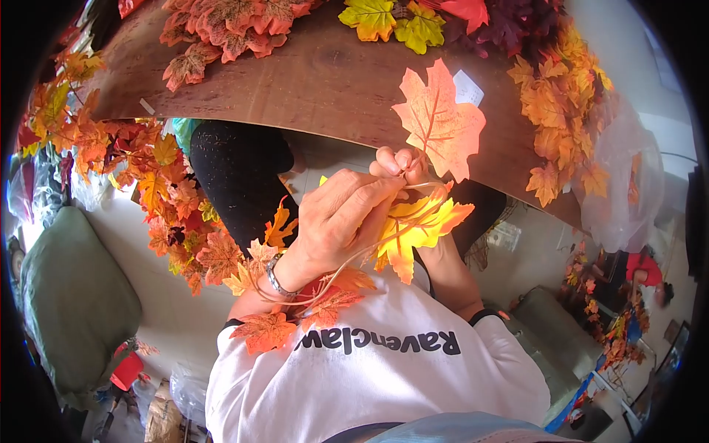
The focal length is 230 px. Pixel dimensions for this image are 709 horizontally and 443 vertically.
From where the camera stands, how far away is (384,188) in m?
0.172

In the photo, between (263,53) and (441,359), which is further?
(263,53)

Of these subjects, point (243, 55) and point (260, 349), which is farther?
point (243, 55)

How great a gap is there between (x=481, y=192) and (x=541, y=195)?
5.97 inches

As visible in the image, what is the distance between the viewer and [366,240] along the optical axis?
199 mm

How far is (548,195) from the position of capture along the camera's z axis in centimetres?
35.5

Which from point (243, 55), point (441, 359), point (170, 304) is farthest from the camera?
point (170, 304)

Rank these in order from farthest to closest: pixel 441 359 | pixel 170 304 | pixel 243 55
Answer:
pixel 170 304, pixel 243 55, pixel 441 359

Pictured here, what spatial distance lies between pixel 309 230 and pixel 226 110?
0.812 ft

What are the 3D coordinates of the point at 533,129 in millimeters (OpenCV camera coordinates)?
(397, -209, 361)

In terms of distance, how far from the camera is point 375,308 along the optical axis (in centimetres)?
25.0

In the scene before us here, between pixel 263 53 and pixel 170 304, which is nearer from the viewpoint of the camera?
pixel 263 53

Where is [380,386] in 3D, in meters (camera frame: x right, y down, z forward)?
(0.023, 0.153, 0.172)

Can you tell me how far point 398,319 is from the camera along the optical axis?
0.243 m

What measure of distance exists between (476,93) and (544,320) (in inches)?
45.69

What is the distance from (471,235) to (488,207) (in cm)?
7.4

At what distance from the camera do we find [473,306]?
0.342m

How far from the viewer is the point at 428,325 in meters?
0.231

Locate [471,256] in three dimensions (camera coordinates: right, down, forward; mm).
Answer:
(547, 159, 977)

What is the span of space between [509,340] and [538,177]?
1.169ft

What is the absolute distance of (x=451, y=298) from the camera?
0.331 m

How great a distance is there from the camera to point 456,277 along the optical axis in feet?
1.015

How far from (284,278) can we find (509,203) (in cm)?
105.5
